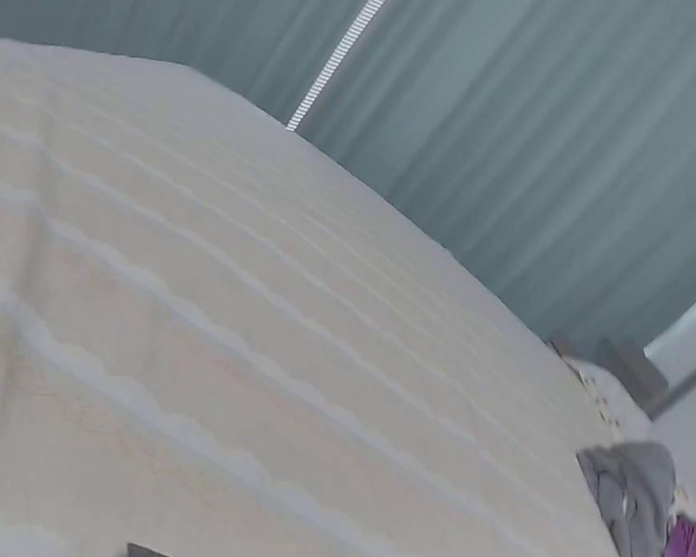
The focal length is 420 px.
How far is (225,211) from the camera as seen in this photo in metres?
0.363

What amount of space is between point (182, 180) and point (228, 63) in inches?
47.76

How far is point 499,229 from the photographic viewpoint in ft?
5.188

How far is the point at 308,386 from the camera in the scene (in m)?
0.240

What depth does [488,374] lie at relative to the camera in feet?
1.818

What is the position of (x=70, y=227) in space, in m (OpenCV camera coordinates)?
(-0.148, -0.035, 0.201)

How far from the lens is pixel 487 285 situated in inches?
65.27

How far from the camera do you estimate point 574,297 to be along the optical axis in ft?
5.511

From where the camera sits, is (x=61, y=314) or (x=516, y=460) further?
(x=516, y=460)

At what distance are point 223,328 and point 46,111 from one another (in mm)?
273

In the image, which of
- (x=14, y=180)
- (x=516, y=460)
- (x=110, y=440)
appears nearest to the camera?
(x=110, y=440)

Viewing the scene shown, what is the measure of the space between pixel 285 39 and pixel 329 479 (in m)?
1.457

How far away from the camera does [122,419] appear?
0.134 meters

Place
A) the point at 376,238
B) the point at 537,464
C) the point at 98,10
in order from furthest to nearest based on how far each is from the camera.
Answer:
the point at 98,10 → the point at 376,238 → the point at 537,464

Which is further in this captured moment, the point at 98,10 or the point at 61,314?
the point at 98,10

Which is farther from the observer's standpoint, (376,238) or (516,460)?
(376,238)

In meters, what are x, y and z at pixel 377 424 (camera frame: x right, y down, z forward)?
(0.022, 0.090, 0.262)

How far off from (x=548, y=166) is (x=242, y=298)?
150.1 centimetres

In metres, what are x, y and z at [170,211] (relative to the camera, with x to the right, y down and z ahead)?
(-0.126, -0.054, 0.296)

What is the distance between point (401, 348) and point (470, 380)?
12.9 centimetres

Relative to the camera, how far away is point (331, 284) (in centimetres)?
39.2

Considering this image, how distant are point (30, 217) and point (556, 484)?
0.556 m

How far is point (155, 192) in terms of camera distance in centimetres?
30.5
